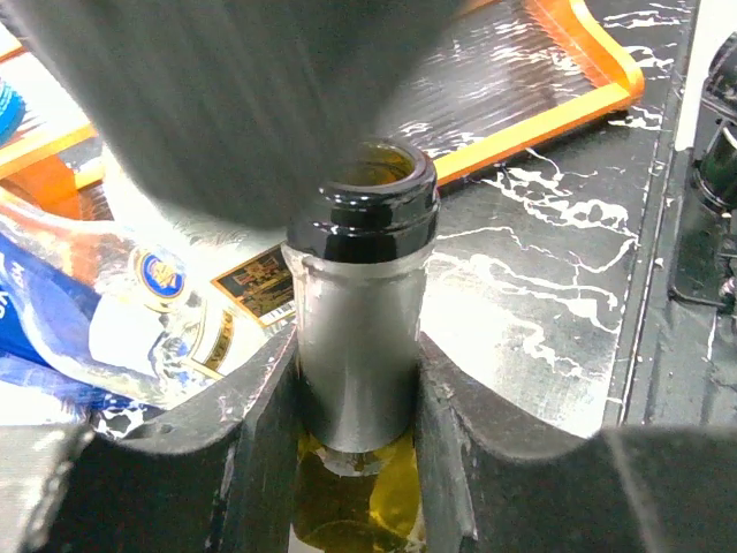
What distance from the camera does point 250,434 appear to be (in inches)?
2.95

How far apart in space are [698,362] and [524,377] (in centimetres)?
10.6

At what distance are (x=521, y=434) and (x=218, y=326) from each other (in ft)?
0.82

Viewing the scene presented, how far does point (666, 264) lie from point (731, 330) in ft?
0.19

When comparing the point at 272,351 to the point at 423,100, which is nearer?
the point at 272,351

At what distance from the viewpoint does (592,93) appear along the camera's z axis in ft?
1.28

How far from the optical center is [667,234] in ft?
1.15

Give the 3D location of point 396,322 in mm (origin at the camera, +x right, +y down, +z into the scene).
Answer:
(6, 9, 99)

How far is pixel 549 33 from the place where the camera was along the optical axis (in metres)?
0.46

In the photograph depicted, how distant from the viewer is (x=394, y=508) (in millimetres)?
125

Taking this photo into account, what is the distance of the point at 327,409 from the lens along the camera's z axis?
11.2 centimetres

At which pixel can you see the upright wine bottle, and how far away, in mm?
(363, 305), 94 mm

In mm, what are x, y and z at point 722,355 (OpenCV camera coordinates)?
(221, 49, 308)

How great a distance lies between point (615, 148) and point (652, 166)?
3.1 centimetres

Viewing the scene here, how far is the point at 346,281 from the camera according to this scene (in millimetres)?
91

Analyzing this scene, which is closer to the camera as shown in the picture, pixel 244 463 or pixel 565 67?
pixel 244 463

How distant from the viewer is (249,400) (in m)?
0.09
